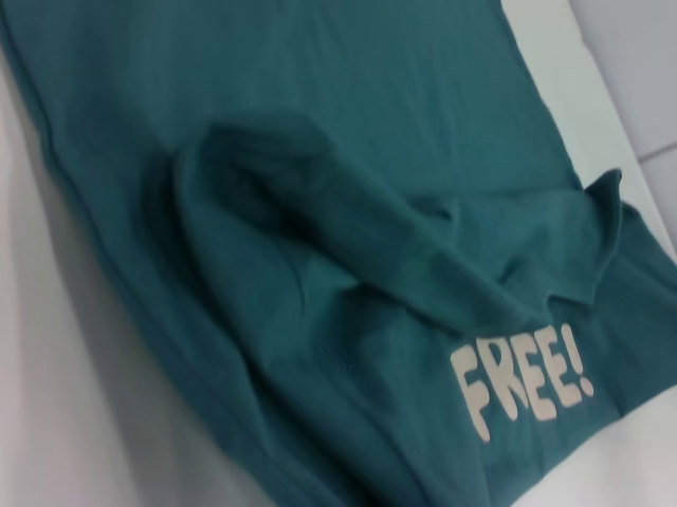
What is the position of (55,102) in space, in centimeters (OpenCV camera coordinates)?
(-9.1, -5.2, 21.6)

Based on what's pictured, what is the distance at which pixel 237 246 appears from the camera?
247 mm

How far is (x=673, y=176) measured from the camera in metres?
0.846

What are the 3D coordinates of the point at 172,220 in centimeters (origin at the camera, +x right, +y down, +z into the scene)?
(-5.8, -1.4, 23.4)

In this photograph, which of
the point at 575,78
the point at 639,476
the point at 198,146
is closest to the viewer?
the point at 198,146

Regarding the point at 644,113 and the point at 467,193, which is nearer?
the point at 467,193

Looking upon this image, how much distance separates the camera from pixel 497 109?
52.2 centimetres

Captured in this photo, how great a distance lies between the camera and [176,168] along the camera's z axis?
9.45 inches

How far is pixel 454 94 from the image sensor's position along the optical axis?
470 mm

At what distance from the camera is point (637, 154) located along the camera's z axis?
0.870 m

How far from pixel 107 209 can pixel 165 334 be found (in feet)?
0.150

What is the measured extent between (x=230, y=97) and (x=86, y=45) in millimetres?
66

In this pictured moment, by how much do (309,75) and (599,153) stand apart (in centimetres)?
50.2

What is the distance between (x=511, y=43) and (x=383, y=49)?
0.791 feet

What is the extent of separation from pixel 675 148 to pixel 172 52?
0.775 metres

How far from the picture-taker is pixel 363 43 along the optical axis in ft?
1.290

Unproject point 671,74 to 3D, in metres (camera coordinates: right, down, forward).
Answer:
(0.441, -0.240, 0.846)

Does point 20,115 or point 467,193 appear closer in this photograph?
point 20,115

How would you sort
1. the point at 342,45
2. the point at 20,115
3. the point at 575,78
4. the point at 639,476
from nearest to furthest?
the point at 20,115
the point at 342,45
the point at 639,476
the point at 575,78

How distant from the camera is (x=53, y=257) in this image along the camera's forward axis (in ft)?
0.655

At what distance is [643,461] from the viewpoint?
499 millimetres

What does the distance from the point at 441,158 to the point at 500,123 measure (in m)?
0.127
